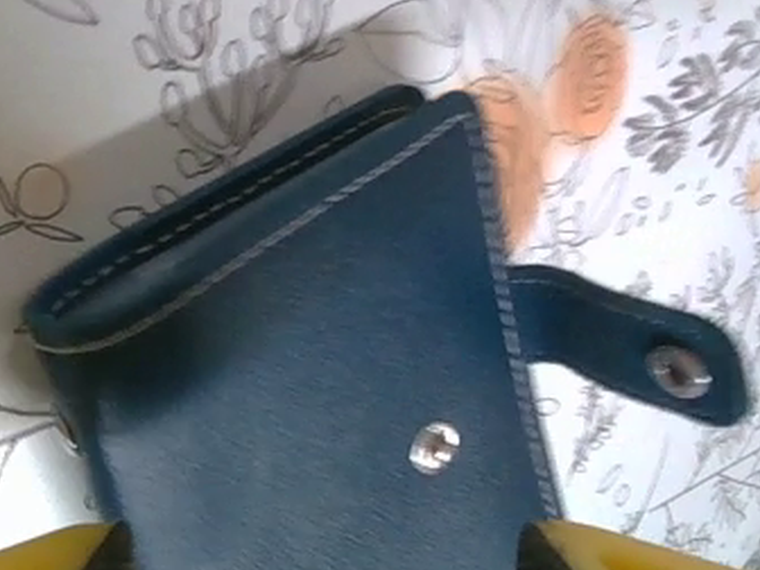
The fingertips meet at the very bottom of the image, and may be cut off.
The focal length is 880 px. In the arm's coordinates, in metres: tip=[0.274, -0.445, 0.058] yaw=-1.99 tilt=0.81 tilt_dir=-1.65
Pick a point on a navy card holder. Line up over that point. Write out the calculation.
Navy card holder: pixel (304, 444)
Where the gripper would land: (194, 490)
Offset right in the picture ≈ 0.018 m
Offset up in the picture ≈ 0.001 m
Picture right, in the arm's axes = (cos(yaw), sin(yaw)) = (cos(-1.99), sin(-1.99)) = (-0.407, -0.913)
Picture up, in the arm's axes = (-sin(yaw), cos(yaw)) = (0.913, -0.407)
Move = offset right × picture right + offset up × picture up = 0.018 × (-0.407, -0.913) + 0.001 × (0.913, -0.407) = (-0.006, -0.017) m
New position = tip + move = (0.274, -0.445) + (-0.006, -0.017) = (0.268, -0.462) m
Distance to move = √((-0.006)² + (-0.017)²) = 0.018 m
Lined up before the move (within 0.02 m)? 0.018 < 0.02, so yes
